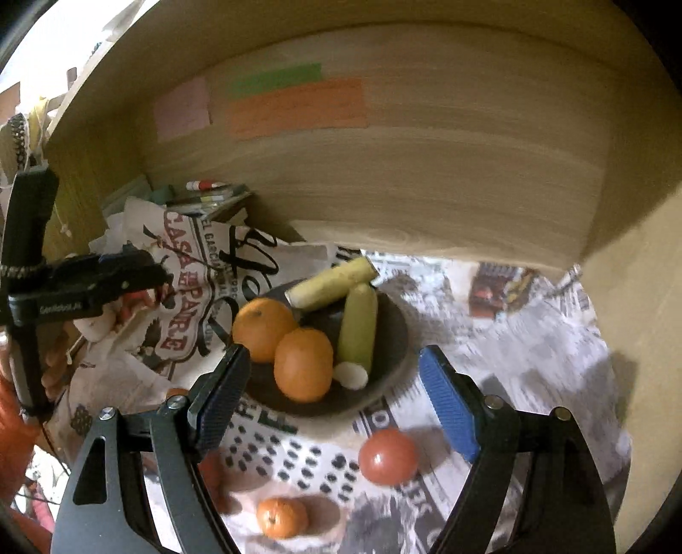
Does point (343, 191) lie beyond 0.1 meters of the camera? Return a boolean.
true
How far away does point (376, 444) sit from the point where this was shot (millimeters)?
I'd estimate 160 millimeters.
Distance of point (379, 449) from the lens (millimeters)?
Around 154 millimeters.
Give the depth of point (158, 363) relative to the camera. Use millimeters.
Close to 269 millimeters.
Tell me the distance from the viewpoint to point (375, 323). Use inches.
Approximately 10.3 inches.
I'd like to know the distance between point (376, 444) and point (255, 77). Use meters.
I'd say 0.418 meters.
